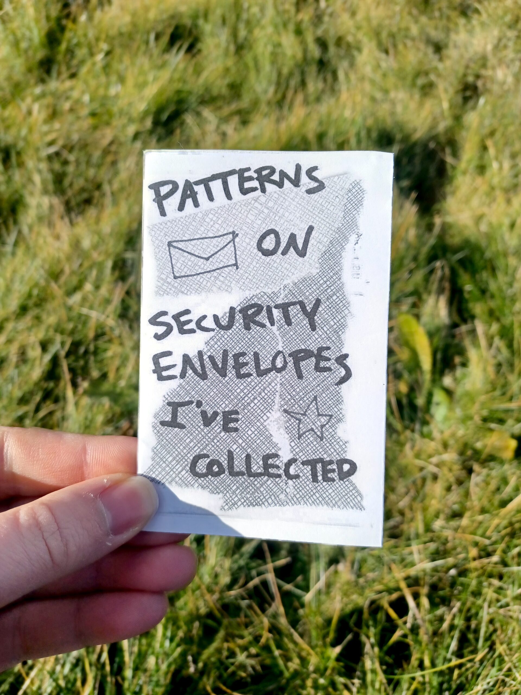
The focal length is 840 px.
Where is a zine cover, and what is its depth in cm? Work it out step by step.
Location: (266, 342)
Endpoints: (263, 153), (269, 536)
Size in pixels = sqrt((269 - 263)^2 + (536 - 153)^2) = 383 px
Actual size ≈ 10.3 cm
Distance = focal length * actual size / size in pixels = 840 * 10.3 / 383 = 22.6 cm
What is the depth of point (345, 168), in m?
0.225
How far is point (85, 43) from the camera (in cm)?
32.2
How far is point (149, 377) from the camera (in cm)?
22.8
